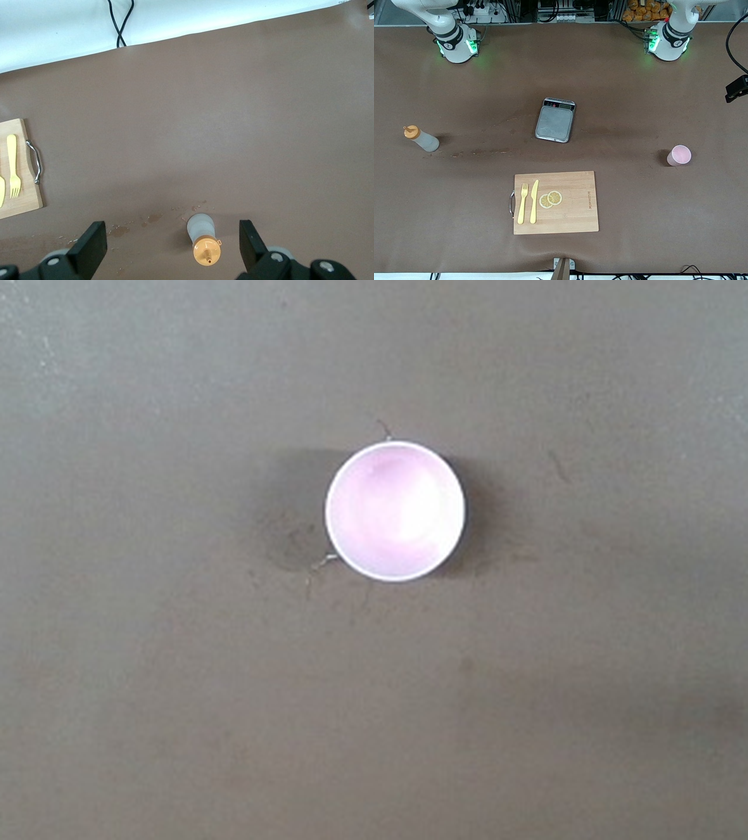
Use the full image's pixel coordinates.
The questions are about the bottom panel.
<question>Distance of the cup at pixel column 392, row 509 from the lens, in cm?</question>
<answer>56.0</answer>
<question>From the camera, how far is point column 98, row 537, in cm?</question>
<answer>60.2</answer>
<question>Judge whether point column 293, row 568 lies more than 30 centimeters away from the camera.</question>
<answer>yes</answer>
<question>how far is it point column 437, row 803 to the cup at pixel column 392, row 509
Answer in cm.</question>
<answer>21.0</answer>
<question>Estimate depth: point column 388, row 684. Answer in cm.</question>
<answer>61.2</answer>
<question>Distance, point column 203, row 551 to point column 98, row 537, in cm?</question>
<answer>6.9</answer>
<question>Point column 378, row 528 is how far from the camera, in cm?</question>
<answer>55.9</answer>
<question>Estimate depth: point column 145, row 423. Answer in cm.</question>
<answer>59.1</answer>
